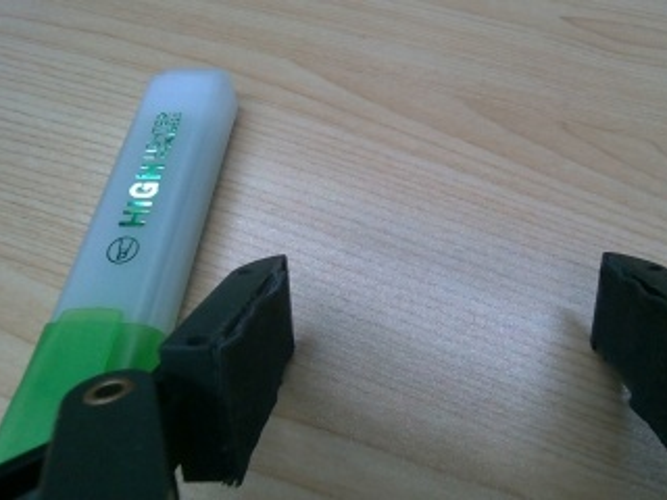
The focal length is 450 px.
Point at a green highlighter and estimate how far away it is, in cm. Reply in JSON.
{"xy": [113, 317], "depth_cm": 9.3}
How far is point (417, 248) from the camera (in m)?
0.118
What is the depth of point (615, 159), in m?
0.133
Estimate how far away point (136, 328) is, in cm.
9.4
